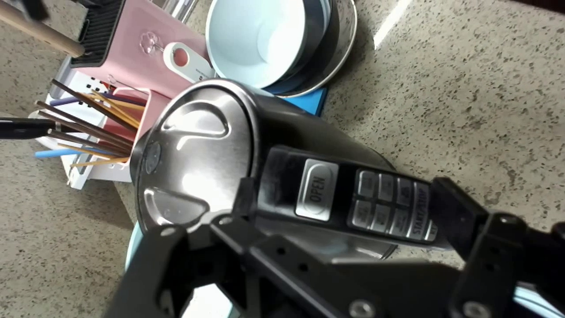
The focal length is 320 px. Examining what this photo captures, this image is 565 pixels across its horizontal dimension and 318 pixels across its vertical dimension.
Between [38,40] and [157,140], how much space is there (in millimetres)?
649

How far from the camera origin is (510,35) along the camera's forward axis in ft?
1.112

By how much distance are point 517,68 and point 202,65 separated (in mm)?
357

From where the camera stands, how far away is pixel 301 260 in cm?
8.8

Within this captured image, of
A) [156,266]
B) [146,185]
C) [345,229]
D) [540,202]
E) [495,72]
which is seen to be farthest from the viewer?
[495,72]

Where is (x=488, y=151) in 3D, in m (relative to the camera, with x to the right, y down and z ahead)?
(0.204, -0.008, 0.324)

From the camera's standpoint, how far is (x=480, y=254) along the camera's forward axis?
0.091m

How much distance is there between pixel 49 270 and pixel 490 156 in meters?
0.563

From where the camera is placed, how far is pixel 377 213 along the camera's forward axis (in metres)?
0.162

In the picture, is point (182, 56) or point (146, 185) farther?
point (182, 56)

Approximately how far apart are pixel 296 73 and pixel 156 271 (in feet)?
1.113

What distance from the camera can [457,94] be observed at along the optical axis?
0.354 metres

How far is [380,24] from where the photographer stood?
1.409 ft

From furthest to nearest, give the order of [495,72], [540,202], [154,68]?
[154,68]
[495,72]
[540,202]

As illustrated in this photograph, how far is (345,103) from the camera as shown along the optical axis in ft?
1.414

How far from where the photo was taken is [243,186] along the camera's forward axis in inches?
5.68

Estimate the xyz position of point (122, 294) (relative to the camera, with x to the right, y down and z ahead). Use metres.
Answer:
(-0.041, 0.034, 0.081)

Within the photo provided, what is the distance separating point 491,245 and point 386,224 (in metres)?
0.068

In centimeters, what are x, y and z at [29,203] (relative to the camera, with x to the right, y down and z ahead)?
(-40.9, 7.0, 52.0)

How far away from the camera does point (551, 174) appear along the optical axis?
11.53 inches

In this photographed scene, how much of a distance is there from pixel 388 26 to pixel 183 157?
1.128ft

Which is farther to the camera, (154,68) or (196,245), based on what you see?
(154,68)

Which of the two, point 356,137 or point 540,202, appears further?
point 356,137
